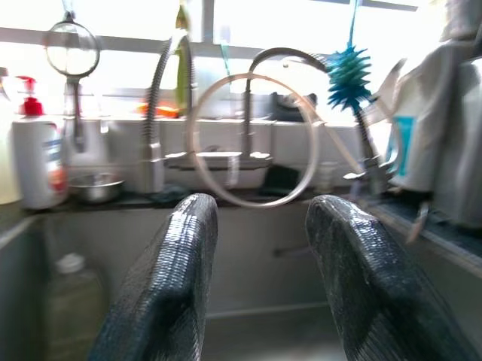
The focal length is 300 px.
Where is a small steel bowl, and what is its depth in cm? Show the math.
Location: (93, 188)
Edge pixels: (69, 188), (120, 188)
Apparent span = 120 - 69 = 51 px
Physical span ≈ 7.9 cm
Depth = focal length × physical span / apparent span = 300 × 7.9 / 51 = 46.5 cm
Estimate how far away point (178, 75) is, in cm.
50.0
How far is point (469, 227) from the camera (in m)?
0.410
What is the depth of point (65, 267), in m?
0.433
